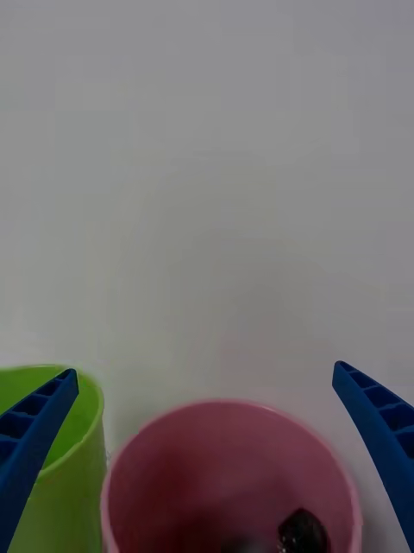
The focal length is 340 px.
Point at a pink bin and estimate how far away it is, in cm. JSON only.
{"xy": [198, 477], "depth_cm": 30.7}
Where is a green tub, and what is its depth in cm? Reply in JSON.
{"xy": [64, 505], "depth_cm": 25.6}
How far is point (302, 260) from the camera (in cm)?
25.9
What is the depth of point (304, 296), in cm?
26.5
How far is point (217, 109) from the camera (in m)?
0.270
